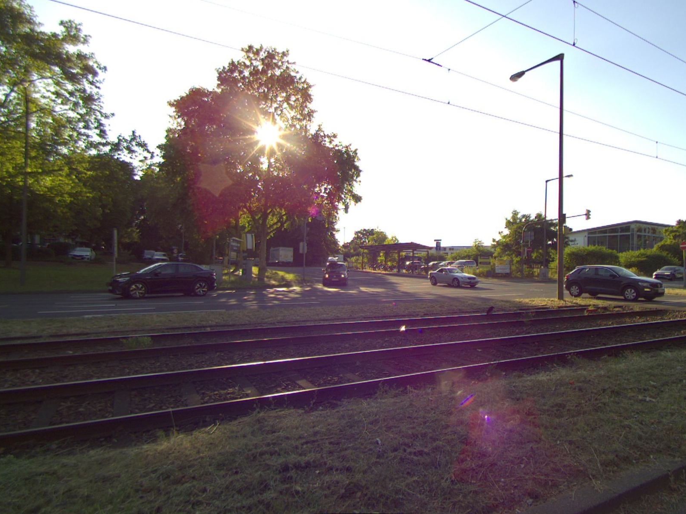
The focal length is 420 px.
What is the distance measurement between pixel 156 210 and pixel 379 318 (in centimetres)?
4535

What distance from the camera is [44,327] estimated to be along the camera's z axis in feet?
28.3

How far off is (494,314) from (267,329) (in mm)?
7030

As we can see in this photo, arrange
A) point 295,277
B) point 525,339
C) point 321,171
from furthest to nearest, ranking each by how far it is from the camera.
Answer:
point 321,171
point 295,277
point 525,339

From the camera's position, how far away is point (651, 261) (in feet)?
182

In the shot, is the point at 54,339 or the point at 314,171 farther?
the point at 314,171

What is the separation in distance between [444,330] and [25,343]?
7.94m

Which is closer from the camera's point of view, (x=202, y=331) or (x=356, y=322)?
(x=202, y=331)

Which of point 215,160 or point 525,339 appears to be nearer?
point 525,339

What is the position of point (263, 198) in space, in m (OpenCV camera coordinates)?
(-8.03, -5.66, 43.42)

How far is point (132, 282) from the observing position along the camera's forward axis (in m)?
18.7

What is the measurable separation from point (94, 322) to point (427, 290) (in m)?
16.7

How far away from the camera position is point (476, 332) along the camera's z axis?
353 inches

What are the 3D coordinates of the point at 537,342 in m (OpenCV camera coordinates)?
(3.90, 1.65, 8.27)

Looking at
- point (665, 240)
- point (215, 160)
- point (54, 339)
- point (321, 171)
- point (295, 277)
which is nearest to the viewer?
point (54, 339)

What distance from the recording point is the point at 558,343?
810 cm

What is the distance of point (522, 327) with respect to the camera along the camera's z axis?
9796 mm

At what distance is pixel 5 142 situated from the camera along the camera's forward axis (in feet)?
81.9

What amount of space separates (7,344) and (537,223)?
46243 mm

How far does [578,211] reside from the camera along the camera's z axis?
3612 centimetres

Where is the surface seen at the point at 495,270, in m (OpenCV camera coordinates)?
(16.14, 1.43, 43.90)

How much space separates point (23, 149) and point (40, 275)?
690 cm

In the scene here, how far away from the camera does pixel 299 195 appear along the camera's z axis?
39.5 meters
